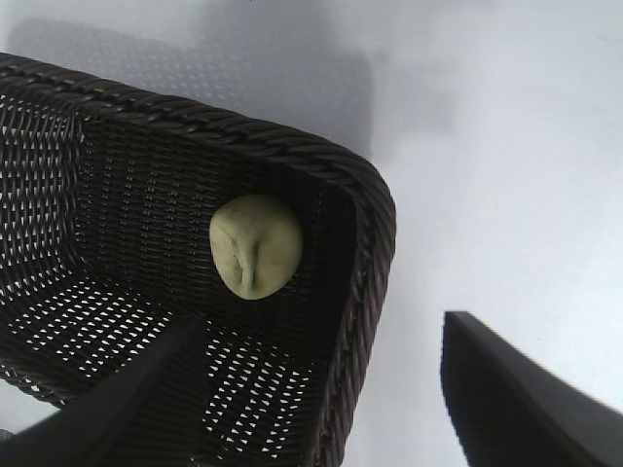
Quick one: depth of point (571, 138)?
Answer:
264 millimetres.
point (568, 393) or point (277, 72) nearer to camera
Answer:
Point (568, 393).
What depth would a depth sensor at the camera report for point (2, 237)?
Answer:
342 millimetres.
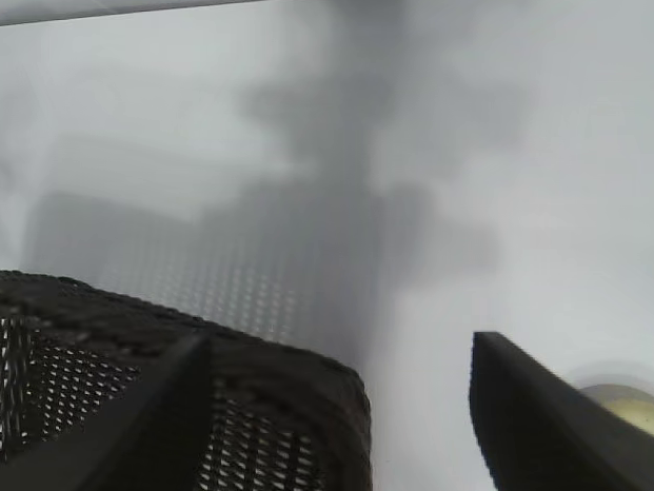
Quick one: depth of point (140, 386)?
Answer:
95 millimetres.
point (410, 209) or point (120, 217) nearer to camera
Answer:
Point (410, 209).
What depth would a depth sensor at the camera report for point (192, 163)?
Answer:
409 millimetres.
